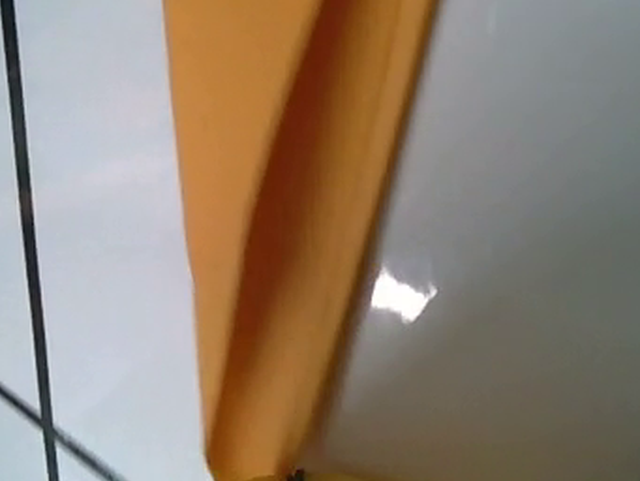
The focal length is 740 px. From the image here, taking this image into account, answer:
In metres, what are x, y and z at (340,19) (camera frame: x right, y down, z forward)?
(0.002, -0.020, 0.069)

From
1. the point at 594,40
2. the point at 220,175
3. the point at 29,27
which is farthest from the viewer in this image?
the point at 29,27

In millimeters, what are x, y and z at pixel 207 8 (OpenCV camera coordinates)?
(-12, -24, 76)

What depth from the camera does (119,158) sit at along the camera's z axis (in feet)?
0.333

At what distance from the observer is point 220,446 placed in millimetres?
97

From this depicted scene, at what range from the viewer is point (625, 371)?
0.217 ft

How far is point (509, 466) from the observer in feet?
0.253

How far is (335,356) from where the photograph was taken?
0.086 m

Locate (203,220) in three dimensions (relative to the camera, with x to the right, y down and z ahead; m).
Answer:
(-0.014, -0.002, 0.086)

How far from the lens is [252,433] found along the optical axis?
9.4 cm

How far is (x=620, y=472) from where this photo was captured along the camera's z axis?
7.0cm

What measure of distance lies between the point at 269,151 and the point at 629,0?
0.118 feet

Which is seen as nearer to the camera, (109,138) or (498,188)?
(498,188)

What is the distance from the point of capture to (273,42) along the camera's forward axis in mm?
72

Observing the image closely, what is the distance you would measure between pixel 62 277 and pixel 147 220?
0.028 metres

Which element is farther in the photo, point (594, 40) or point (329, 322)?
point (329, 322)

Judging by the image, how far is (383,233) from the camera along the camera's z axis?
78mm

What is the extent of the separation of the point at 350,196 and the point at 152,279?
0.041m

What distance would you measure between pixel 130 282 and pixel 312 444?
37 mm

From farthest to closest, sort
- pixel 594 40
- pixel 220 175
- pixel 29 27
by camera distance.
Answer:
pixel 29 27 → pixel 220 175 → pixel 594 40

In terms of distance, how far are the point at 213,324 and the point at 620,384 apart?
0.046m

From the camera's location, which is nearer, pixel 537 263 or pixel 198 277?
pixel 537 263

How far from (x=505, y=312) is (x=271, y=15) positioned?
36 mm
